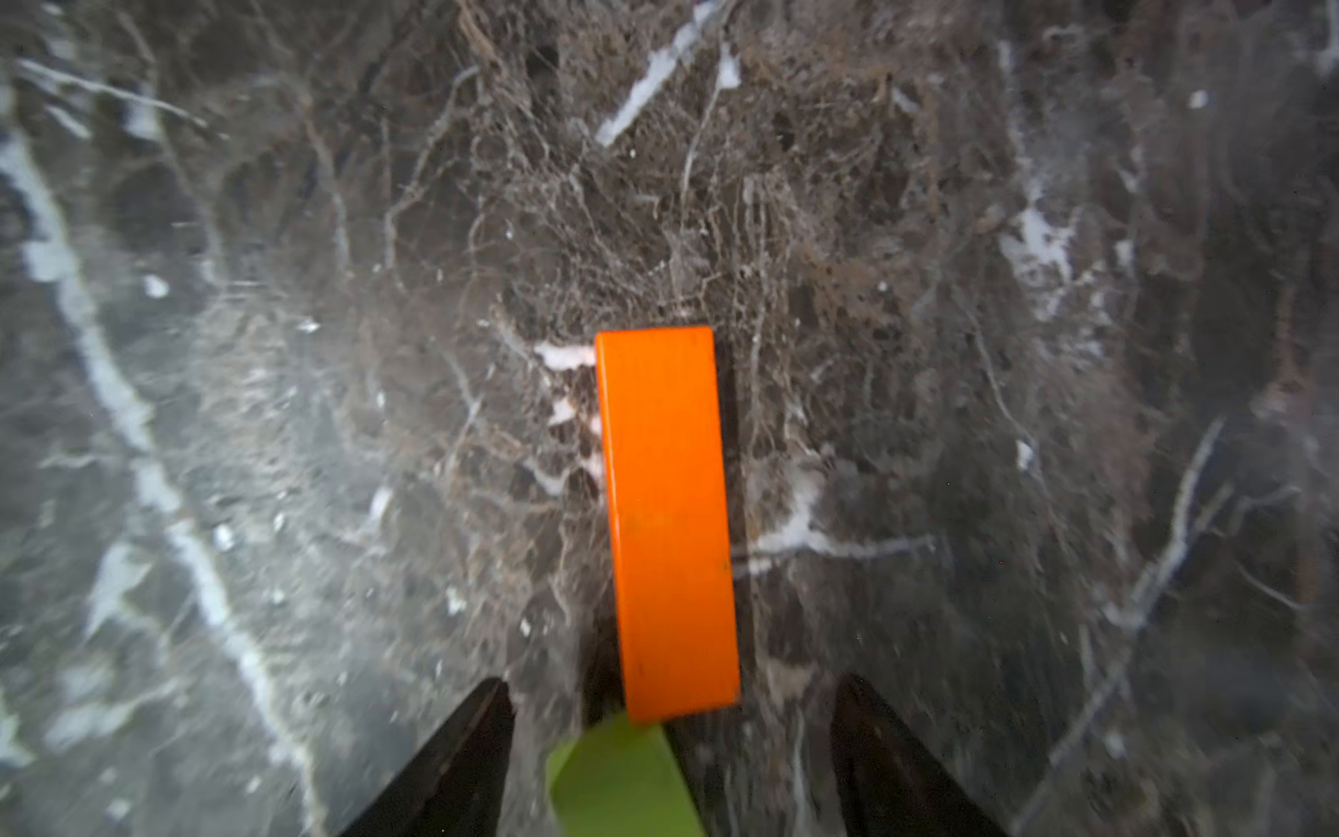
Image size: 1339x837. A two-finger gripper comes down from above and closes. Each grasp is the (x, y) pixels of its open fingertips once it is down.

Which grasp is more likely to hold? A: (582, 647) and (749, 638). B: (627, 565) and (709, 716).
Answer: A

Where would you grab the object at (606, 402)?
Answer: [[562, 527], [752, 502]]

